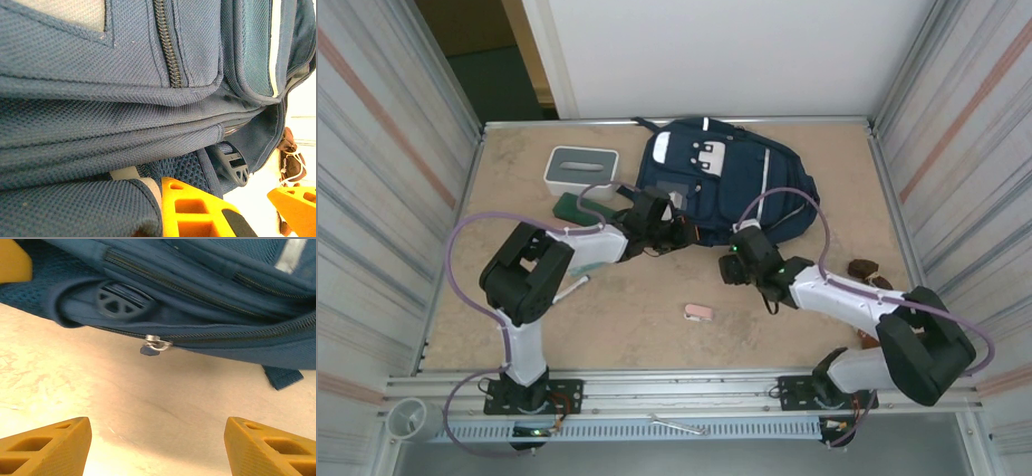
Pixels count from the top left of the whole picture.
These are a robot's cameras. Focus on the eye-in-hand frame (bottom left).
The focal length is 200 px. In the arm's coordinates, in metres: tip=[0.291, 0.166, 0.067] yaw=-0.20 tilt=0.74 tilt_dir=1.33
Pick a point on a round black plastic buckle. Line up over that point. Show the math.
Round black plastic buckle: pixel (121, 299)
Going straight down, the gripper lands at: (156, 420)
Offset right in the picture ≈ -0.021 m
Offset up in the picture ≈ 0.067 m
Picture right, in the arm's axes = (cos(yaw), sin(yaw)) = (cos(-0.20), sin(-0.20)) = (0.980, -0.199)
Picture up, in the arm's axes = (-sin(yaw), cos(yaw)) = (0.199, 0.980)
Move = offset right · picture right + offset up · picture up = -0.021 · (0.980, -0.199) + 0.067 · (0.199, 0.980) = (-0.007, 0.070) m
New position = tip + move = (0.291, 0.166) + (-0.007, 0.070) = (0.284, 0.236) m
Distance to move = √((-0.007)² + 0.070²) = 0.070 m
Already lined up (within 0.02 m)? 0.070 ≥ 0.02, so no
